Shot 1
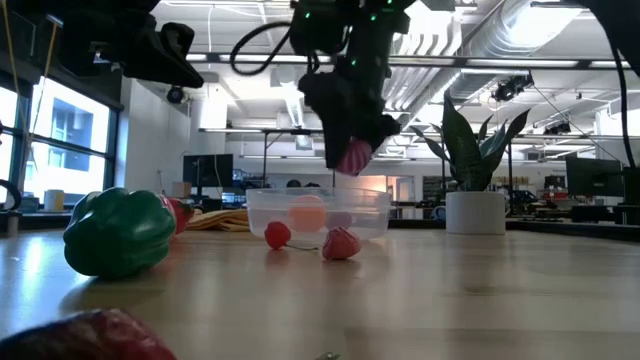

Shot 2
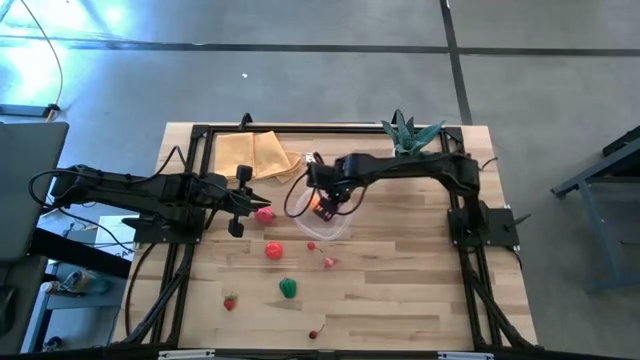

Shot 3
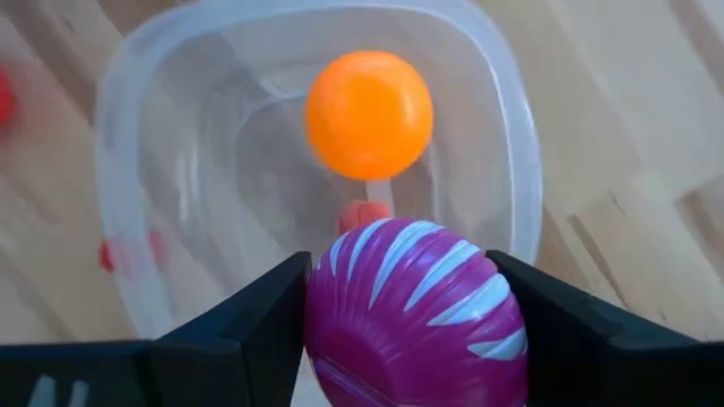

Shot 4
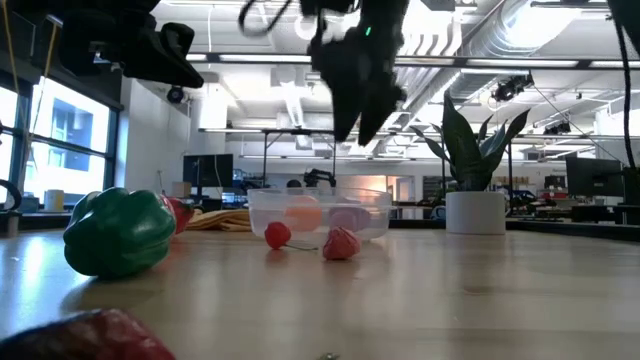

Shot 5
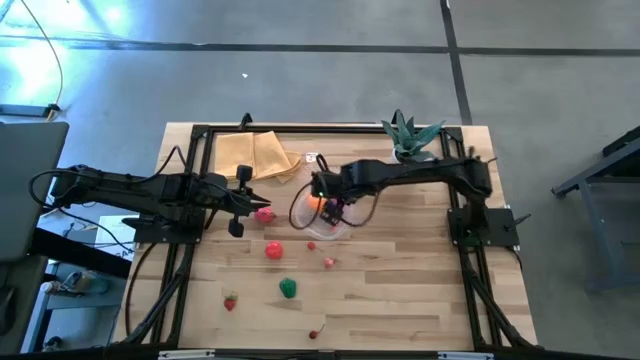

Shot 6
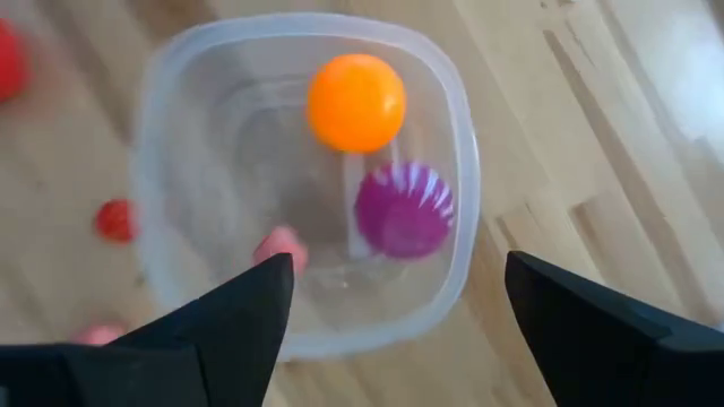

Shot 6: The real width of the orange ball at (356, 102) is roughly 4.9 centimetres.
